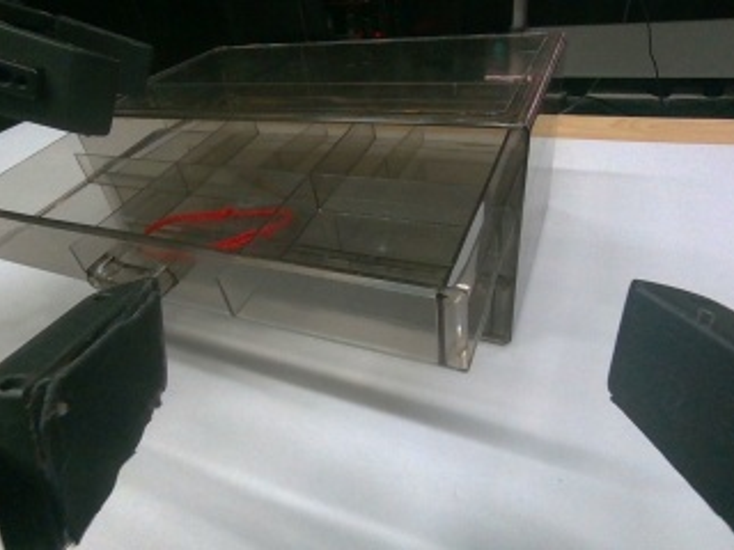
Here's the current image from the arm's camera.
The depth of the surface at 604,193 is 0.324 meters.
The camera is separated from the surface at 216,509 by 0.184 meters.
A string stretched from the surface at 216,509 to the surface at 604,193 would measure 0.286 meters.
